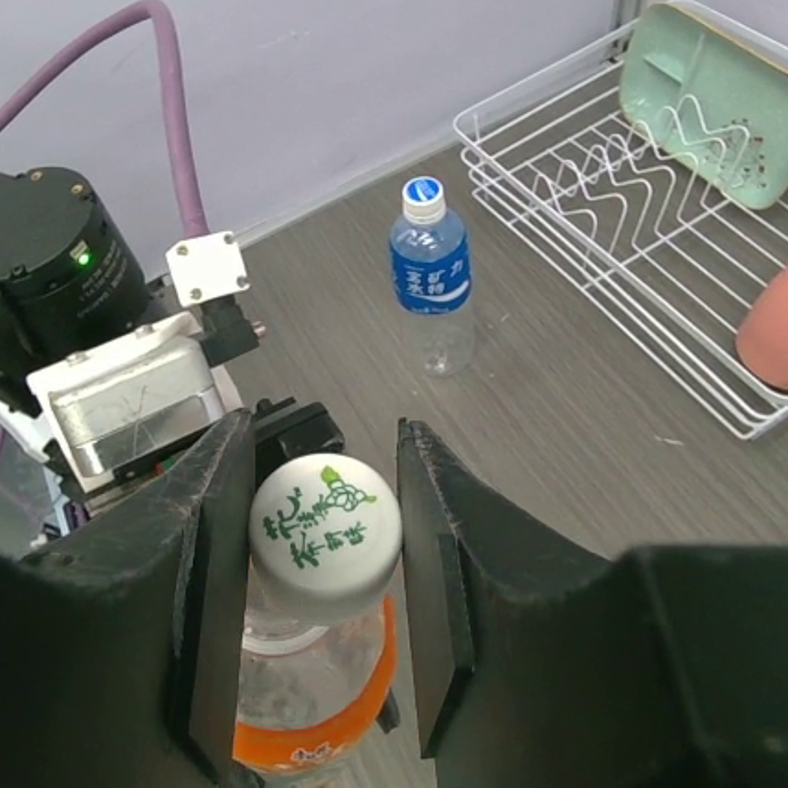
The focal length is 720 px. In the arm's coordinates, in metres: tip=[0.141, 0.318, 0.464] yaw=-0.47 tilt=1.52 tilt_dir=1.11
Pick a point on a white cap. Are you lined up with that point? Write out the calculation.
White cap: at (326, 513)
Spot straight below the gripper: (448, 752)
Offset right in the picture ≈ 0.002 m
Offset up in the picture ≈ -0.024 m, after correcting for the viewing angle (in raw pixels, the point is above the landing spot)
Picture right, in the arm's axes = (cos(yaw), sin(yaw)) = (cos(-0.47), sin(-0.47)) = (0.892, -0.453)
Picture up, in the arm's axes = (-sin(yaw), cos(yaw)) = (0.453, 0.892)
Move = offset right × picture right + offset up × picture up = 0.002 × (0.892, -0.453) + (-0.024) × (0.453, 0.892) = (-0.009, -0.022) m
New position = tip + move = (0.141, 0.318) + (-0.009, -0.022) = (0.132, 0.296) m
Length of the move = √((-0.009)² + (-0.022)²) = 0.024 m
Lined up (within 0.02 m)? 0.024 ≥ 0.02, so no
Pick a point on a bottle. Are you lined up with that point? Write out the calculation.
Bottle: at (427, 237)
Spot straight below the gripper: (448, 752)
Offset right in the picture ≈ 0.019 m, after correcting for the viewing angle (in raw pixels, the point is left of the landing spot)
Offset up in the picture ≈ 0.315 m
Picture right, in the arm's axes = (cos(yaw), sin(yaw)) = (cos(-0.47), sin(-0.47)) = (0.892, -0.453)
Picture up, in the arm's axes = (-sin(yaw), cos(yaw)) = (0.453, 0.892)
Move = offset right × picture right + offset up × picture up = 0.019 × (0.892, -0.453) + 0.315 × (0.453, 0.892) = (0.160, 0.272) m
New position = tip + move = (0.141, 0.318) + (0.160, 0.272) = (0.301, 0.590) m
Length of the move = √(0.160² + 0.272²) = 0.316 m
Lined up (within 0.02 m)? 0.316 ≥ 0.02, so no
